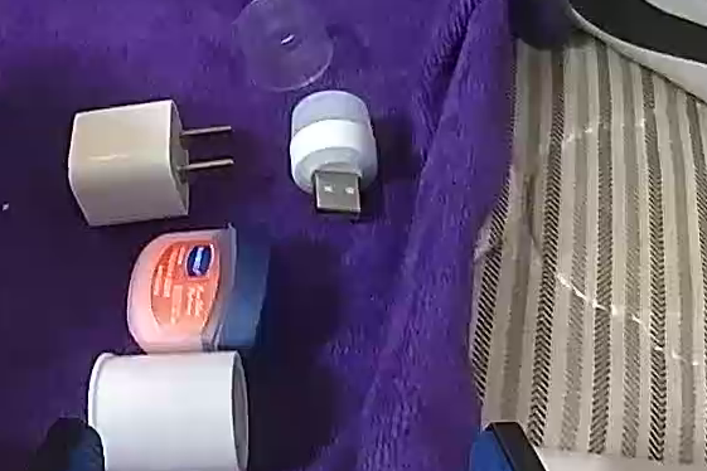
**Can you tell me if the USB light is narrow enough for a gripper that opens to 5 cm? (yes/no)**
yes

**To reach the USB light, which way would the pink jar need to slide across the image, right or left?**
right

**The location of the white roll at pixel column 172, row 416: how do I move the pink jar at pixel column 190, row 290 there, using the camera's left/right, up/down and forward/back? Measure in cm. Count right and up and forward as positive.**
-0.1, -2.5, -2.4

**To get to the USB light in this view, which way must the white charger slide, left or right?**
right

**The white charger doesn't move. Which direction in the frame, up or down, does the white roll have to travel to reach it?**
up

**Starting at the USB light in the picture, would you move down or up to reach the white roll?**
down

